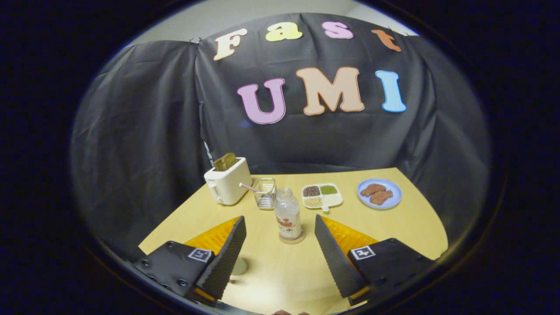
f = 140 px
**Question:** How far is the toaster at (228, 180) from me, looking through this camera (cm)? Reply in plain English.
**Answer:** The distance between the lens and the toaster at (228, 180) is 55.0 centimeters.

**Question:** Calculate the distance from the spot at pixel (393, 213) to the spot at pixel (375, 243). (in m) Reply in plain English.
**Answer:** The vector from the spot at pixel (393, 213) to the spot at pixel (375, 243) has a length of 0.479 meters.

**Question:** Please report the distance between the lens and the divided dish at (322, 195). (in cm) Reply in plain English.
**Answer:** Measured from the camera, the divided dish at (322, 195) is 54.4 centimeters away.

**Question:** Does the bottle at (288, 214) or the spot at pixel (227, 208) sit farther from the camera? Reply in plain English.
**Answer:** Of the bottle at (288, 214) and the spot at pixel (227, 208), the one with the larger depth is the spot at pixel (227, 208).

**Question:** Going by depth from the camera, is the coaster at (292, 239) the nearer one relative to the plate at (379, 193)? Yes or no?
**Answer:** Yes

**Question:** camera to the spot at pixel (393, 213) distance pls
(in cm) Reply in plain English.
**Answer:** The spot at pixel (393, 213) lies at roughly 37.5 centimeters from the camera.

